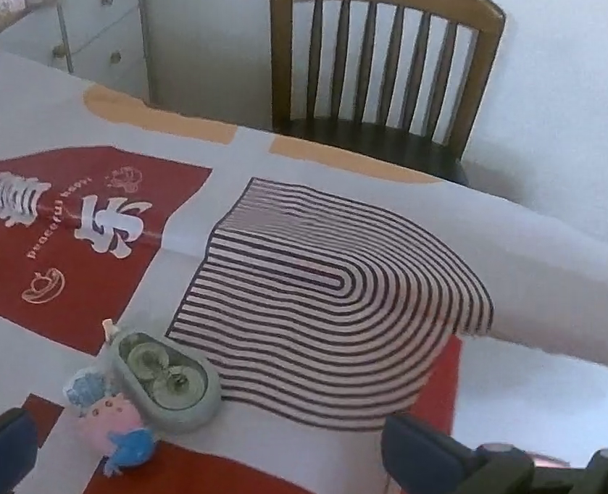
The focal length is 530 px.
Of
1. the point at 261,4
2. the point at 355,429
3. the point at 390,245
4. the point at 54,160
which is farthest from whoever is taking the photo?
the point at 261,4

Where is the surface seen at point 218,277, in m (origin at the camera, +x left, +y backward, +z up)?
(0.061, -0.385, -0.022)

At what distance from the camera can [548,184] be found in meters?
1.170

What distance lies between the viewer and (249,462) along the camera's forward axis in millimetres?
292

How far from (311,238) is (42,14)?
67.7 centimetres

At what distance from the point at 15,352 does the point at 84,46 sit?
78.5 centimetres

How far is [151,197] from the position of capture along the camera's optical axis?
42.9 cm

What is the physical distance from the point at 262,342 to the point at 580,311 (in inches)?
10.36

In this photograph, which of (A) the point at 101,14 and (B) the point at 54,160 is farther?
(A) the point at 101,14

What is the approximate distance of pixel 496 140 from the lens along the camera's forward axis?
113.5 centimetres

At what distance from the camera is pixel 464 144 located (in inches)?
43.92

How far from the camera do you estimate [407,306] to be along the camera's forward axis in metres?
0.379

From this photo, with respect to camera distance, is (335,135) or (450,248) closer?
(450,248)

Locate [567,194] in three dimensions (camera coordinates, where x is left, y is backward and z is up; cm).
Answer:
(-62.9, -117.2, 13.2)

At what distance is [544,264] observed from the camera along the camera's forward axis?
1.433 feet

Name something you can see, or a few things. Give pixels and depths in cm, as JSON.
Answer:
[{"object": "case", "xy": [166, 379], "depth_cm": 31.5}]

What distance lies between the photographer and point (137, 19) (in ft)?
3.576

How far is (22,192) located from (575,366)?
42.9cm
